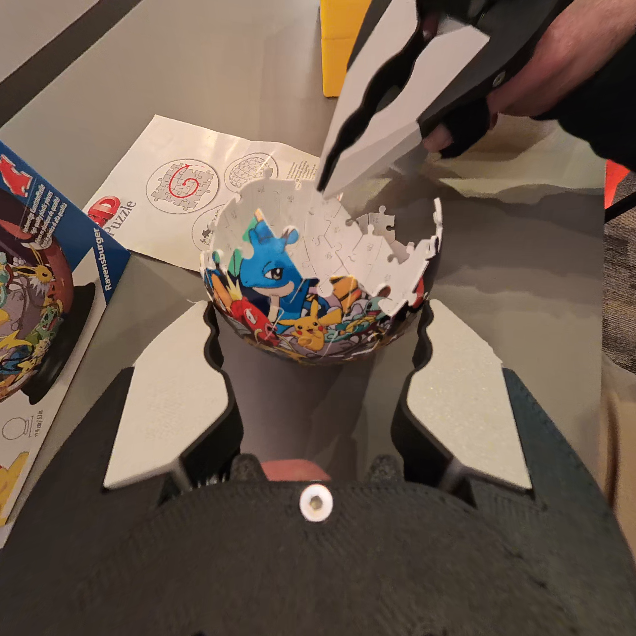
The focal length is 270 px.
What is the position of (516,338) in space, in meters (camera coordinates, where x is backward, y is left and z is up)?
(-0.203, -0.152, -0.015)

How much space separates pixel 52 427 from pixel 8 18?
0.49 metres

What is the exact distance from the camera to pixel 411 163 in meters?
0.26

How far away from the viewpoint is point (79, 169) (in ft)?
0.81

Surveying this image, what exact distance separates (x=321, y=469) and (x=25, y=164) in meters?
0.24

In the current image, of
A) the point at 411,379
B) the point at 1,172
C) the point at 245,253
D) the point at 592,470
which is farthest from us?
the point at 592,470

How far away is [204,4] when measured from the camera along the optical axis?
336 millimetres

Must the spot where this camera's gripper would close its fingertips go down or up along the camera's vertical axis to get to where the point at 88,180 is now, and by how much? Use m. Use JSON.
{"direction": "up", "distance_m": 0.116}

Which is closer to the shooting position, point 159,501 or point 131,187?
point 159,501

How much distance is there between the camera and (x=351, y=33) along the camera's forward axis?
0.23 m

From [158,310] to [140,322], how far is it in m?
0.01

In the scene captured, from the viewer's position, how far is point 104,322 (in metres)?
0.20

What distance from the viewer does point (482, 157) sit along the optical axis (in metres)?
0.26

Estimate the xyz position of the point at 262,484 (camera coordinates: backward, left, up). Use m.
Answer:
(-0.052, 0.011, -0.032)

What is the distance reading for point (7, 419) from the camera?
150 mm

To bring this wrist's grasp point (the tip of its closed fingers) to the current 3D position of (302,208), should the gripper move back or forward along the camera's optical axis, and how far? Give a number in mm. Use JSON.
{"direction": "forward", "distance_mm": 44}

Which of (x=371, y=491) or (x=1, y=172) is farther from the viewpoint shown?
(x=1, y=172)

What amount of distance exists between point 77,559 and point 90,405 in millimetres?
179

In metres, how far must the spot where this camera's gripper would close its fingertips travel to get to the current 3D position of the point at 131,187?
0.22

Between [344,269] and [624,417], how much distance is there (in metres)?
0.27

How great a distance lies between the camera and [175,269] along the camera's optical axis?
0.711 feet

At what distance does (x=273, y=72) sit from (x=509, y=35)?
0.885 feet

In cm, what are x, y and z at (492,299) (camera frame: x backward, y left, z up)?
(-21.3, -13.9, 1.5)

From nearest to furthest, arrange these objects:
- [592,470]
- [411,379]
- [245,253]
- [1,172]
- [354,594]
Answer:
1. [354,594]
2. [411,379]
3. [245,253]
4. [1,172]
5. [592,470]

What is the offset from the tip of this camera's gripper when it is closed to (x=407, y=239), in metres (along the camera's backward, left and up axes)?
(-0.087, -0.077, 0.058)

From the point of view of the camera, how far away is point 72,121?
10.50 inches

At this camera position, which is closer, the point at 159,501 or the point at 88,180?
the point at 159,501
